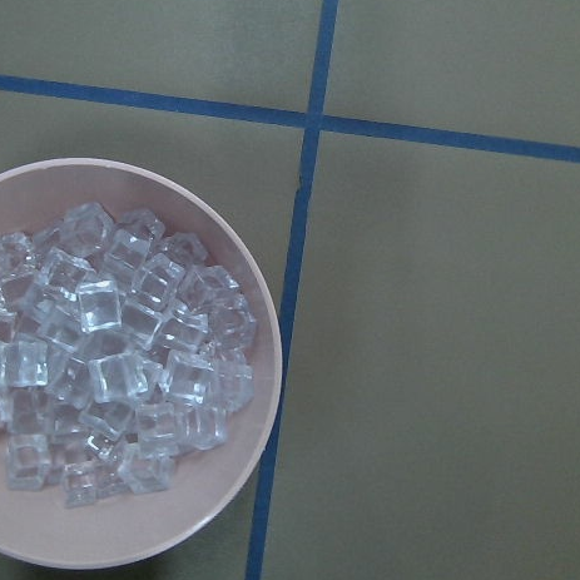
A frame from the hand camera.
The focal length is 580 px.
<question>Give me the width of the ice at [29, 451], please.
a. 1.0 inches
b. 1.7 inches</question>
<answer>a</answer>
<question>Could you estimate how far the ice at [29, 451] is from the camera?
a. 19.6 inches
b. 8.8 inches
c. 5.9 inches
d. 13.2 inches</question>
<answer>d</answer>
